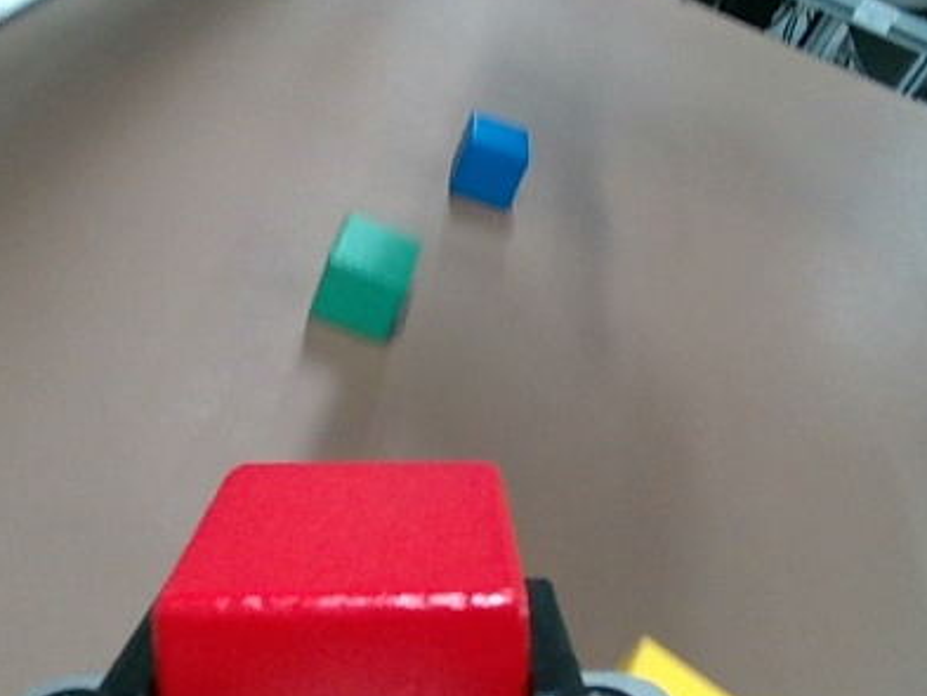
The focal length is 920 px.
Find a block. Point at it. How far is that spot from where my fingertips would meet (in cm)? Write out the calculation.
Where the fingertips would meet: pixel (355, 627), depth ≈ 16.4 cm
Block: pixel (345, 626), depth ≈ 11.8 cm
Forward = object depth − fingertip depth = 11.8 − 16.4 = -4.6 cm
Right of the fingertips ≈ 0.2 cm
Down from the fingertips ≈ -1.8 cm
Distance = √(forward² + right² + down²) = √((-4.6)² + 0.2² + (-1.8)²) = 4.9 cm
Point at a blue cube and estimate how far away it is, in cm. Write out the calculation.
Location: (491, 159)
Edge pixels: (478, 200), (504, 121)
Size in pixels = √((504 − 478)² + (200 − 121)²) = 83 px
Actual size ≈ 6.5 cm
Depth = focal length × actual size ÷ size in pixels = 920 × 6.5 ÷ 83 = 72.0 cm
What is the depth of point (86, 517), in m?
0.407
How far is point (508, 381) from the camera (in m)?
0.578
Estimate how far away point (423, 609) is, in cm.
11.8
